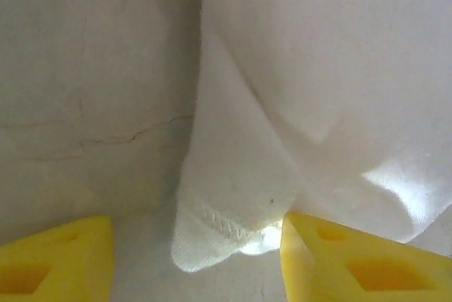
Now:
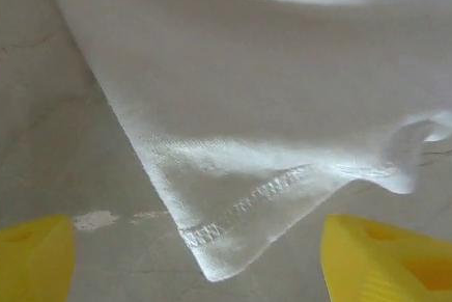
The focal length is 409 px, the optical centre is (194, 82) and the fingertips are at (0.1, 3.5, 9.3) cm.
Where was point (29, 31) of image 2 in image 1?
[119, 126]
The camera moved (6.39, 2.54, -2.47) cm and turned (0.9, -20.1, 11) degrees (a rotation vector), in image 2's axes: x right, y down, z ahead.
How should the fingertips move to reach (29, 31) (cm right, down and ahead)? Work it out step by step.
Same point in image 1: (119, 126)
Lens distortion: small
Corrected for the turn = (119, 126) rotated by (-0.9, 20.1, -11) degrees = (274, 132)
Disparity in x = 274 - 29 = 245 px
Pixels from centre = 274 - 194 = 80 px
Depth = (focal length · move right - pixels from centre · move ahead) / disparity = (409 · 6.39 - 80 · (-2.47)) / 245 = (2613.51 - (-197.6)) / 245 = 2811.11 / 245 = 11.5 cm
Right of the camera = (x - centre x) · depth / focal length = (29 - 194) · 11.5 / 409 = -4.6 cm
Down from the camera = (y - centre y) · depth / focal length = (31 - 82) · 11.5 / 409 = -1.4 cm
From the fingertips = (right, down, depth) - fingertips = (-4.6, -1.4, 11.5) - (0.1, 3.5, 9.3) = (-4.7, -4.9, 2.2) cm
Would the fingertips close on that exact spot? no
